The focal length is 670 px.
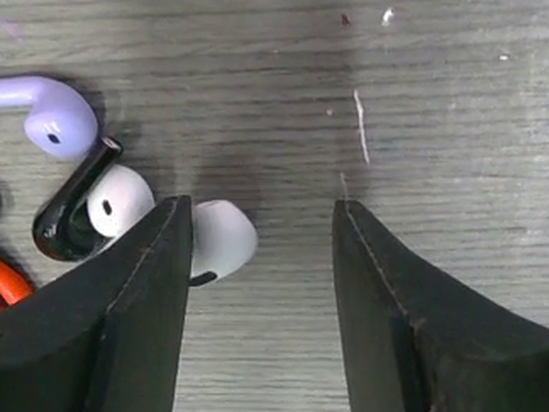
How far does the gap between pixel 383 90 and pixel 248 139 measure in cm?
3.2

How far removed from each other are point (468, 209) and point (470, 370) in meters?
0.11

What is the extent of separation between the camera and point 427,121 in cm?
14.7

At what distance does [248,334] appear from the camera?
171 mm

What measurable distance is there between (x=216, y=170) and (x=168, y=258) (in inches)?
1.61

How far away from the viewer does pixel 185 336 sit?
172 millimetres

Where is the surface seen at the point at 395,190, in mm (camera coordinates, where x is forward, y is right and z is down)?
(154, 28, -4)

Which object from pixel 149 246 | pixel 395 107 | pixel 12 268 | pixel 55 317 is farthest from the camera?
pixel 12 268

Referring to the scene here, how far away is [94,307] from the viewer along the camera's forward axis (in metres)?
0.09

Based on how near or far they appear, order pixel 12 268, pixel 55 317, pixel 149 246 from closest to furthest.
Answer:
1. pixel 55 317
2. pixel 149 246
3. pixel 12 268

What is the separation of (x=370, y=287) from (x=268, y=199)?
0.07 m

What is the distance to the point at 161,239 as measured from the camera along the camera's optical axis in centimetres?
11.7

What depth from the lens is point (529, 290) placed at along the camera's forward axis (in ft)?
0.53

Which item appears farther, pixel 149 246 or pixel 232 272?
pixel 232 272

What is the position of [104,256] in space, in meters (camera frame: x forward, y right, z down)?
(0.108, -0.027, 0.008)

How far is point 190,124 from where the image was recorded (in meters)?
0.15

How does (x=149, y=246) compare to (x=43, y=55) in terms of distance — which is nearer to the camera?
(x=149, y=246)

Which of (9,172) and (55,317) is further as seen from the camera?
(9,172)

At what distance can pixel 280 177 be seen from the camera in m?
0.15

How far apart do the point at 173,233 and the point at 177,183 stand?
0.109 feet

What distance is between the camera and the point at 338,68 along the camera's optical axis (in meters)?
0.14

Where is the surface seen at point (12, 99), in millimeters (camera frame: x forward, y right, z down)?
(147, -59, -24)
